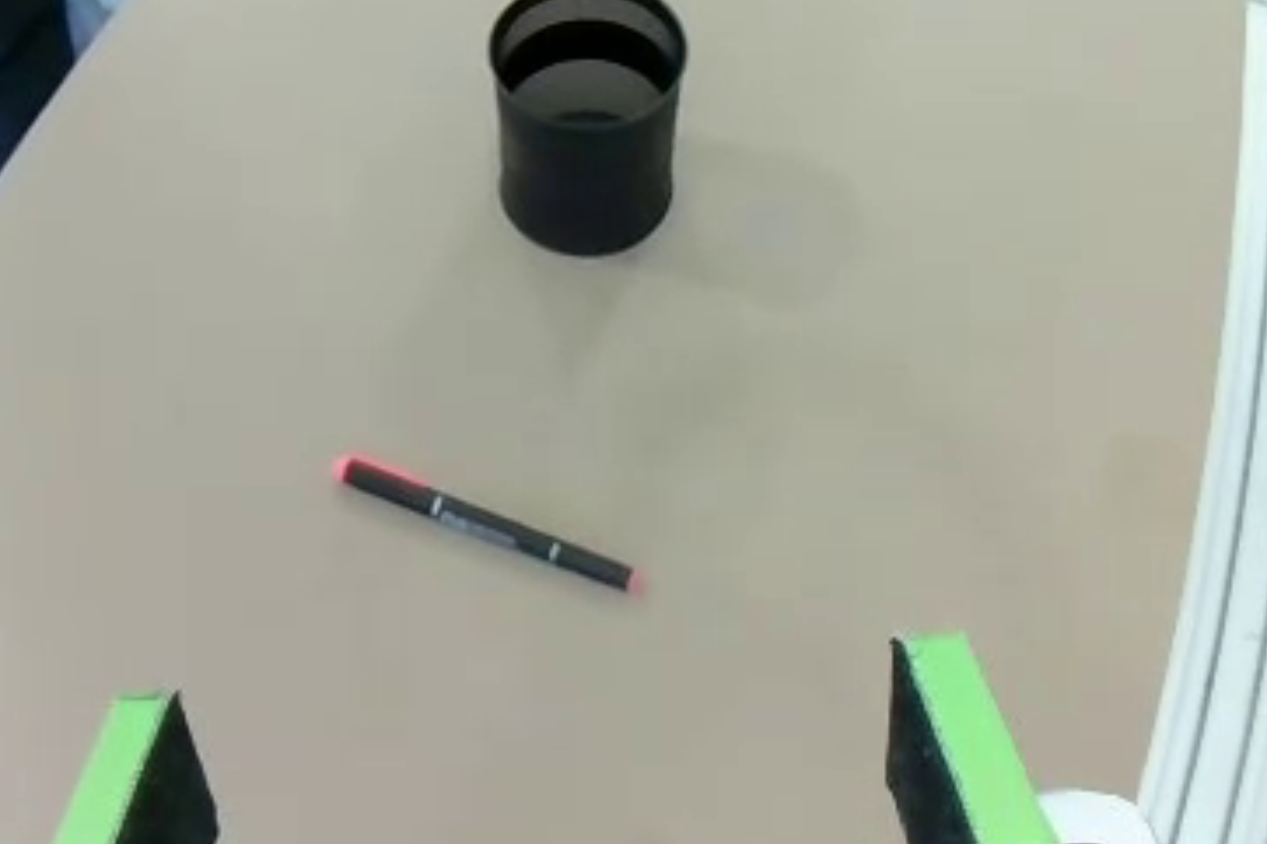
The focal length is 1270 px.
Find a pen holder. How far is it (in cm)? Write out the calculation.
Location: (586, 54)
Endpoints: (502, 115), (673, 115)
Span in the image = 673 - 502 = 171 px
True span: about 7.0 cm
Distance from the camera = focal length * true span / span in the image = 1270 * 7.0 / 171 = 52.0 cm
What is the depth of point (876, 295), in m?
0.569
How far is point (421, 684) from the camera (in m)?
0.496
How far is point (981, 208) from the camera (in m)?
0.589
